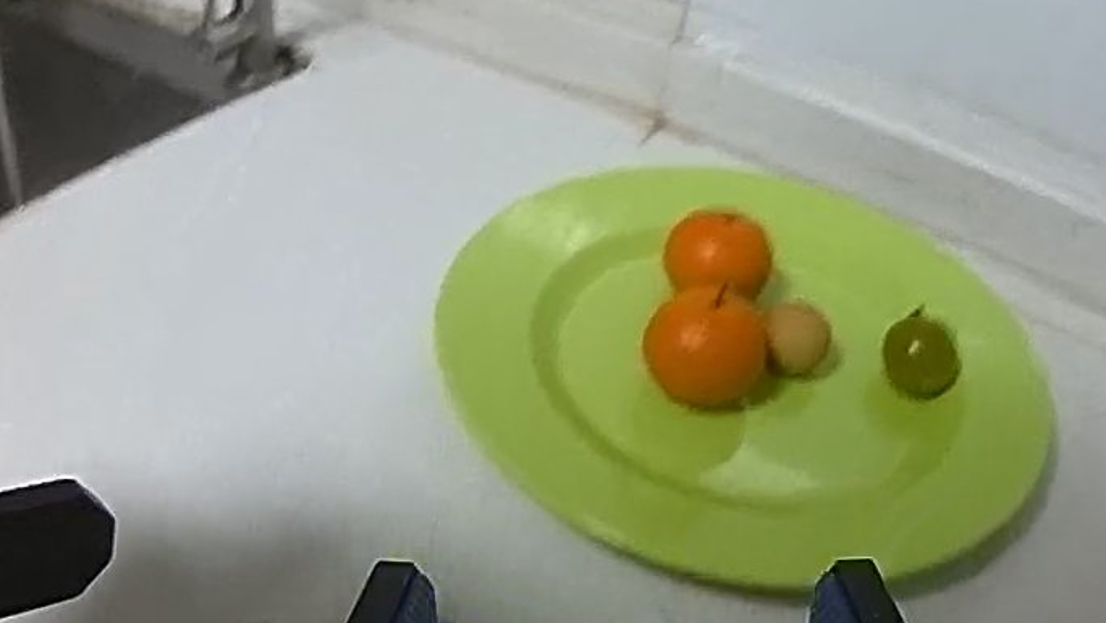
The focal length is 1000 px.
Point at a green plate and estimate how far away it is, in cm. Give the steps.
Location: (836, 463)
Opposite edges: (438, 302), (1047, 454)
Size in pixels = sqrt((1047 - 438)**2 + (454 - 302)**2) = 628 px
Real size ~ 21.6 cm
Depth = focal length * real size / size in pixels = 1000 * 21.6 / 628 = 34.4 cm
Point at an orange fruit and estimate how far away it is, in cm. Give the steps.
Location: (702, 339)
Opposite edges: (642, 347), (767, 347)
Size in pixels = 767 - 642 = 125 px
Real size ~ 4.1 cm
Depth = focal length * real size / size in pixels = 1000 * 4.1 / 125 = 32.8 cm
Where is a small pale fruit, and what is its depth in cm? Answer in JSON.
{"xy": [801, 339], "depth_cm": 34.3}
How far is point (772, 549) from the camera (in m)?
0.276
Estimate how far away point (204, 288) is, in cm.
36.1
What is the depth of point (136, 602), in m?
0.249
